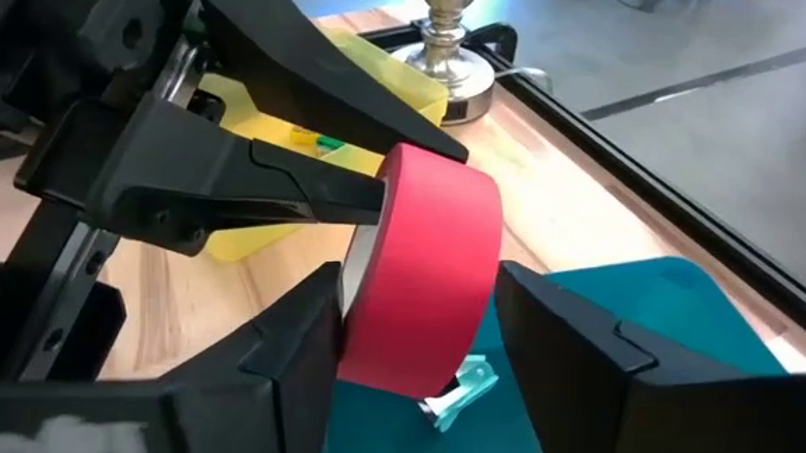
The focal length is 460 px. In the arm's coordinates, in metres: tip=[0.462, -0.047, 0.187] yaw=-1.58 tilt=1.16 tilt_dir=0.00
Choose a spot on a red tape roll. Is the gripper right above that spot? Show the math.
Red tape roll: at (421, 259)
Going straight down, the gripper lands at: (430, 286)
Error right in the picture ≈ -0.003 m
Error up in the picture ≈ -0.007 m (measured in the arm's xy plane; from this camera angle, the point appears above the landing spot)
Picture right, in the arm's axes = (cos(yaw), sin(yaw)) = (cos(-1.58), sin(-1.58)) = (-0.009, -1.000)
Picture up, in the arm's axes = (-sin(yaw), cos(yaw)) = (1.000, -0.009)
Move = error right * picture right + error up * picture up = -0.003 * (-0.009, -1.000) + (-0.007) * (1.000, -0.009) = (-0.007, 0.003) m
New position = tip + move = (0.462, -0.047) + (-0.007, 0.003) = (0.455, -0.044) m
Distance to move = sqrt((-0.007)^2 + 0.003^2) = 0.008 m
Lined up (within 0.02 m)? 0.008 < 0.02, so yes
